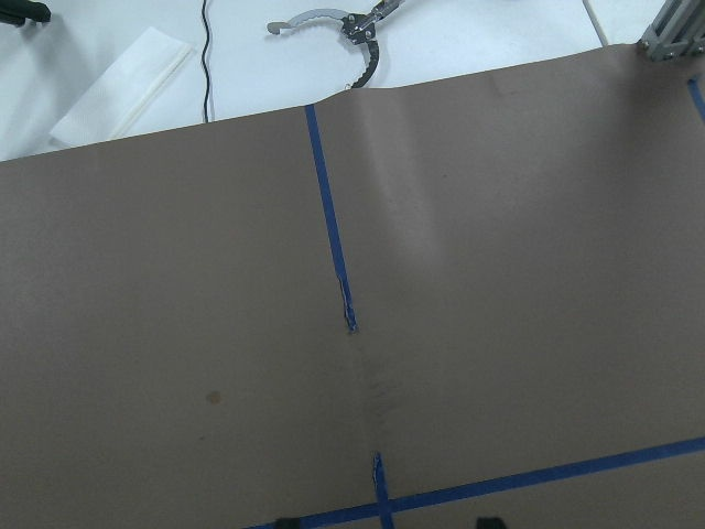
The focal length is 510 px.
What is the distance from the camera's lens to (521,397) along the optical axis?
438 mm

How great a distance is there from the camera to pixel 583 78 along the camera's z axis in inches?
21.38

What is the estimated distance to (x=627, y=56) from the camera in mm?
548

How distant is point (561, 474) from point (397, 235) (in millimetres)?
249

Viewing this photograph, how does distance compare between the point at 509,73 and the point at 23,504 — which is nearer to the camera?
the point at 23,504

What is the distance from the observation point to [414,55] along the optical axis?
0.70 meters

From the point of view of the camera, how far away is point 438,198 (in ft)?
1.66

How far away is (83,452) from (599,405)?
0.45 m

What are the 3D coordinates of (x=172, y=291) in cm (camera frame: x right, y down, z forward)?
(-17.2, 2.3, 49.0)

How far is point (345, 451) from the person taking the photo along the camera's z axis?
43.2 centimetres

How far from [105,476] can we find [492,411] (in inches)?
13.18

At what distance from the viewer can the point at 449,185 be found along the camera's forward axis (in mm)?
510

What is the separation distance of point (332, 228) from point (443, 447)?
0.22 metres

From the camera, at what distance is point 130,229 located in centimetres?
51.4

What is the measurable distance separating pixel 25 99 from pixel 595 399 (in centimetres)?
78.6

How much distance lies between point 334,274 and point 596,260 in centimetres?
24.4

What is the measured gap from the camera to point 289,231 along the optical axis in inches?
19.83

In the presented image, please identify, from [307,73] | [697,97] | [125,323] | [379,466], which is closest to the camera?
[379,466]

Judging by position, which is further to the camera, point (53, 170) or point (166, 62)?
point (166, 62)

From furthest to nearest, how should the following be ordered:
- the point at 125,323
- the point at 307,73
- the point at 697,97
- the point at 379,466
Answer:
1. the point at 307,73
2. the point at 697,97
3. the point at 125,323
4. the point at 379,466

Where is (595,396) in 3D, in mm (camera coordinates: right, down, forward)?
(206, 109, 435)

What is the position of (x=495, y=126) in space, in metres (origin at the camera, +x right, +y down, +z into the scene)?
(0.147, -0.146, 0.530)

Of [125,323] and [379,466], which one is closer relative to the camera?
[379,466]
